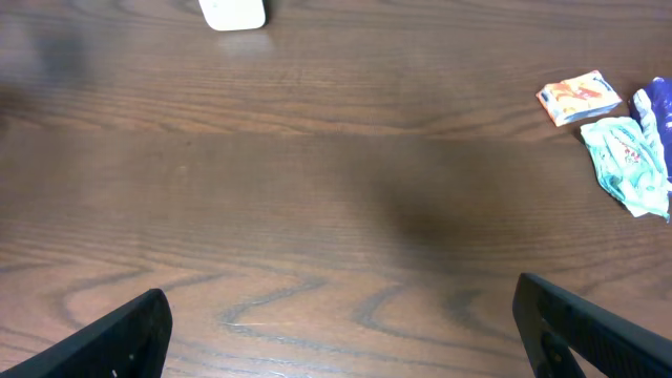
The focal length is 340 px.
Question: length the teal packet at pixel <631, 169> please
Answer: about 111 mm

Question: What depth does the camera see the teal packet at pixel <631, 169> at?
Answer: about 356 mm

